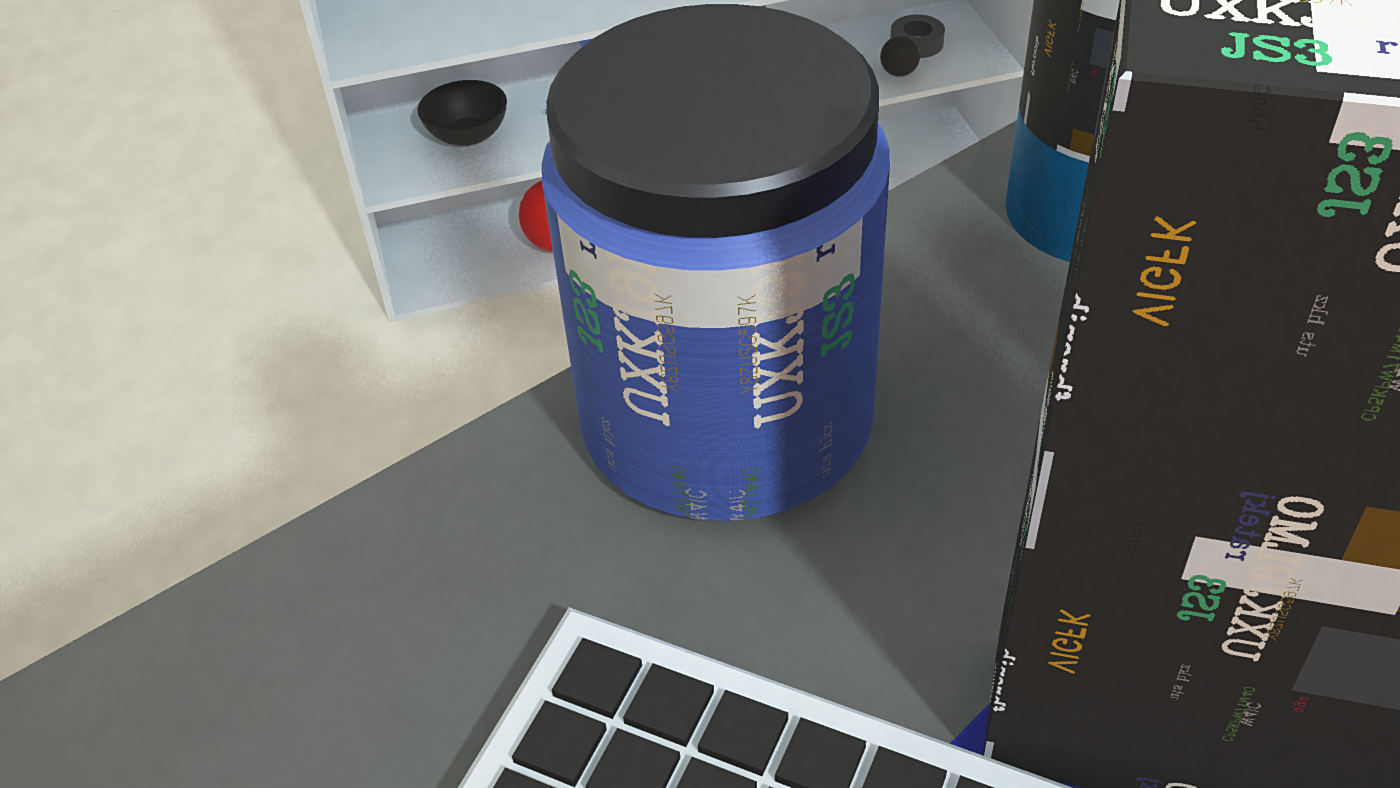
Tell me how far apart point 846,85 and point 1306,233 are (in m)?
0.144

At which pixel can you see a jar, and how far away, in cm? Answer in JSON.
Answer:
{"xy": [719, 254], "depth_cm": 31.4}

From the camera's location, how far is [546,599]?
1.214 feet

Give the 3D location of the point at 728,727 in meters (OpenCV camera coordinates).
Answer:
(0.007, 0.077, 0.321)

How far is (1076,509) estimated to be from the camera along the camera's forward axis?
0.845 feet

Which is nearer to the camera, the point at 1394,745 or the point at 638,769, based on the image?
the point at 1394,745

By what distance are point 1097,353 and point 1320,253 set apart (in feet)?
0.125

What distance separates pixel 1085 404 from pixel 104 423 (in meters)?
1.354

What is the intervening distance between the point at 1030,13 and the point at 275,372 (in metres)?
0.874

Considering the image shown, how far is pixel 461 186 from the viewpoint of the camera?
1.409 metres

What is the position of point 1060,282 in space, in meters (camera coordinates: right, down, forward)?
(0.116, -0.036, 0.447)

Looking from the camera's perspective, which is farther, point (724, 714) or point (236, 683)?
point (236, 683)

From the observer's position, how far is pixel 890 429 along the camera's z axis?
0.407 meters

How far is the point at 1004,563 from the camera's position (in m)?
0.371

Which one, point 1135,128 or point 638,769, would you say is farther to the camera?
point 638,769

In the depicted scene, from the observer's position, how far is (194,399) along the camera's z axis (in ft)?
4.702

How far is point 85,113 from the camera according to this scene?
1807mm

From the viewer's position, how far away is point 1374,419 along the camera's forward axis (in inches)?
8.85
